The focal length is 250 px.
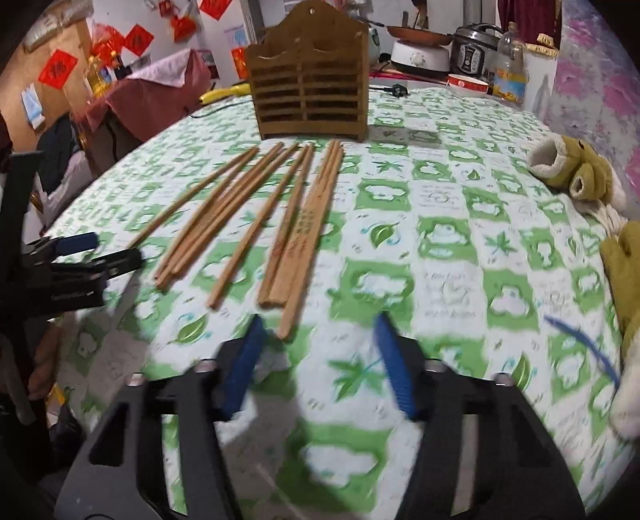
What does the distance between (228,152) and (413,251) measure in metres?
0.260

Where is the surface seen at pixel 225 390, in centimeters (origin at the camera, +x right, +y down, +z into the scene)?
(-3.1, 4.3, 6.6)

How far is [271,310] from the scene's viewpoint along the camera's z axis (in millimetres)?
133

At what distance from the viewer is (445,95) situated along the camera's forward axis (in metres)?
0.432

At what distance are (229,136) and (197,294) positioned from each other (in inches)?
11.27

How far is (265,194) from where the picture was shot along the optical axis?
208 millimetres

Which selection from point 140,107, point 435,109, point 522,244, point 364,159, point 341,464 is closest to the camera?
point 341,464

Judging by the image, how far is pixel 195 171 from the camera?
263 millimetres

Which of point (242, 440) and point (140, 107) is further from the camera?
point (140, 107)

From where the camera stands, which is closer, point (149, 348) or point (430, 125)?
point (149, 348)

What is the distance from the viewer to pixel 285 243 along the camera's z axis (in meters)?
0.166

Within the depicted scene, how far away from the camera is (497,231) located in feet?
0.506

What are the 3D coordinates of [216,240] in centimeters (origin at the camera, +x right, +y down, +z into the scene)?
(-7.9, -1.2, 17.5)

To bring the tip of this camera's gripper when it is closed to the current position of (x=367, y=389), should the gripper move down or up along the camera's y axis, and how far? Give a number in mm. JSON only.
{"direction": "down", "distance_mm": 24}

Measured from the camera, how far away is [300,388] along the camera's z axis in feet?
0.336

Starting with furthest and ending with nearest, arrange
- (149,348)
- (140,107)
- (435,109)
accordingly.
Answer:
(140,107) > (435,109) > (149,348)

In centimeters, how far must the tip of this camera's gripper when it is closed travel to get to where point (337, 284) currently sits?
2.5

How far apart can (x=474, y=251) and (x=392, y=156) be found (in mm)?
141

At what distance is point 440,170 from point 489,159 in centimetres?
8.9

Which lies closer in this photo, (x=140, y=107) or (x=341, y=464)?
(x=341, y=464)

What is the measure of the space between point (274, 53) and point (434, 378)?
348 mm

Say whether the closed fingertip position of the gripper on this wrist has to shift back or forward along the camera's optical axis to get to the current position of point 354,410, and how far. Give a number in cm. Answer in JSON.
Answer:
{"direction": "back", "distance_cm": 3.6}

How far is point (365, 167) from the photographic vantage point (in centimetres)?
22.3

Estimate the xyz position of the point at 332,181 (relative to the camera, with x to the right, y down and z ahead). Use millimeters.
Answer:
(11, -66, 210)

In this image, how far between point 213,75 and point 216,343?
120.95 inches

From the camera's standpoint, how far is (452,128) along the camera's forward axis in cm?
29.1

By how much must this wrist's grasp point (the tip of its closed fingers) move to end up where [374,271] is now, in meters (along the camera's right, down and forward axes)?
(0.031, -0.027, 0.015)
